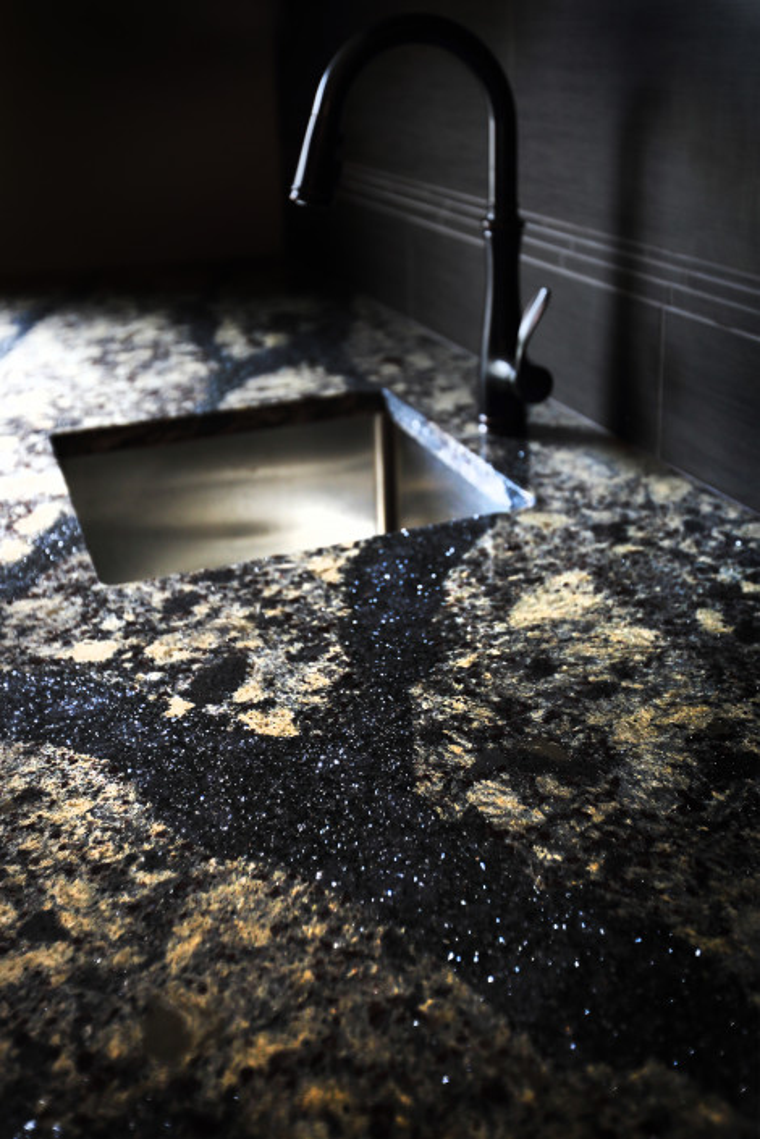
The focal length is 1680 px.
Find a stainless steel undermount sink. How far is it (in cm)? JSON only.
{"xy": [267, 483], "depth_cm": 161.0}
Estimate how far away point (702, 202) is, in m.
1.331
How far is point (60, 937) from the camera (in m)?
0.959
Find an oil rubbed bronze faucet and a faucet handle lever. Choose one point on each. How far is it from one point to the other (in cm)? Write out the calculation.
Oil rubbed bronze faucet: pixel (497, 222), depth ≈ 144.3 cm
Faucet handle lever: pixel (523, 367), depth ≈ 144.0 cm
Offset in the image plane ≈ 12.7 cm
Depth offset = 144.3 − 144.0 = 0.3 cm
Total distance = √(offset in the image plane² + depth offset²) = √(12.7² + 0.3²) = 12.7 cm
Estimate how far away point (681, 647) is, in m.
1.142
